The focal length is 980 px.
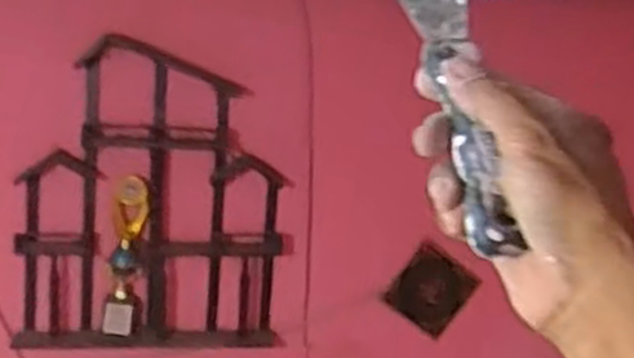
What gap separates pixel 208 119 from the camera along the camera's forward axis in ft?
8.13

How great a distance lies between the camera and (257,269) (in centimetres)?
256.4

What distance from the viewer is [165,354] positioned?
254.5 centimetres

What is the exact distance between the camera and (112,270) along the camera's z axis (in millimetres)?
2502

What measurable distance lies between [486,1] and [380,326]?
901mm

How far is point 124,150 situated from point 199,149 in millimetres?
182

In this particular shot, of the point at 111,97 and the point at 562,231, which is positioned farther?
the point at 111,97

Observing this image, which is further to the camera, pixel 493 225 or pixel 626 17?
pixel 626 17

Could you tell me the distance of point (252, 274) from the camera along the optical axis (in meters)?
2.56

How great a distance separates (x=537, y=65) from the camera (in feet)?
8.23

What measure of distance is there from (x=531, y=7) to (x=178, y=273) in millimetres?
1126

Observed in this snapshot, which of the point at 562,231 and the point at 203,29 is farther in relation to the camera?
the point at 203,29

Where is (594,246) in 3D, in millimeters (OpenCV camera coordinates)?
(100, 24, 345)

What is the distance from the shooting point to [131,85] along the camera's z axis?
2.45m

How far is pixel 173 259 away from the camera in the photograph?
2518 mm

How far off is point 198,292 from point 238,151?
0.38 m

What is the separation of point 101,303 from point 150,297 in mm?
122

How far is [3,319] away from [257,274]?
63.6 centimetres

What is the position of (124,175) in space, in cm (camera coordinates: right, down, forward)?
(-47.5, -1.1, 247.8)

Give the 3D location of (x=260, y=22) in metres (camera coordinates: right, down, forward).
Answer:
(-0.141, -0.393, 2.463)

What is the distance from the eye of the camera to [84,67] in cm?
242.9
